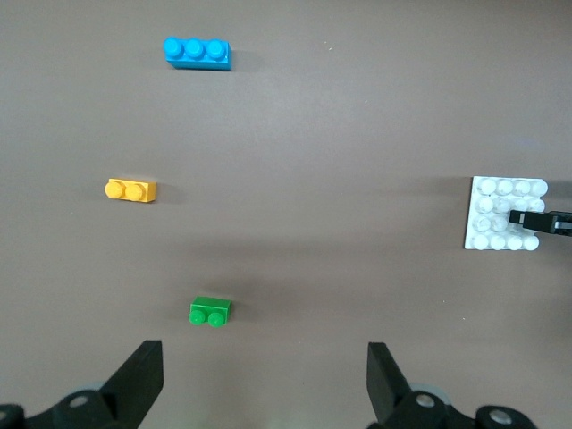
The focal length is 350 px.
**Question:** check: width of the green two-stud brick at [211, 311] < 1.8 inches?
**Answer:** No.

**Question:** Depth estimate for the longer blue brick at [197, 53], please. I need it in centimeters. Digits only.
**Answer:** 51.2

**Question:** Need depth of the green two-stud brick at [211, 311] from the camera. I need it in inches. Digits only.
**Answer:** 23.1

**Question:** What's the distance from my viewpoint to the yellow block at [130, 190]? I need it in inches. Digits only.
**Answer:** 21.3

